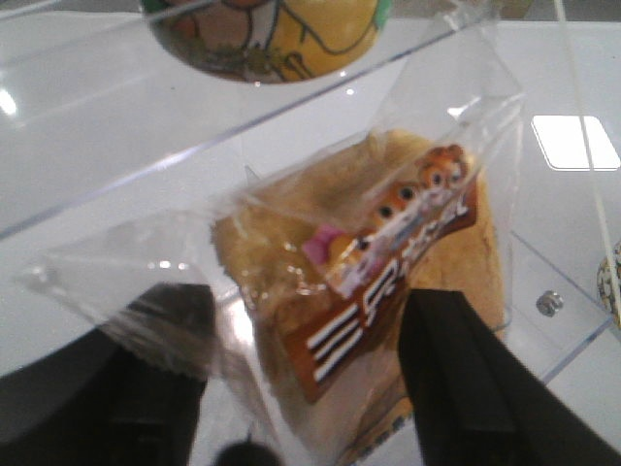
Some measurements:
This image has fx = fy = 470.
Q: Find the bread and give the pixel. Don't guess: give skip if it isn't shown.
A: [369, 290]
Q: Point [543, 92] is how far from point [42, 48]? (in cm)
A: 45.9 cm
Q: Please tell me the depth of point [154, 422] as seen from the camera. (in cm)
A: 7.3 cm
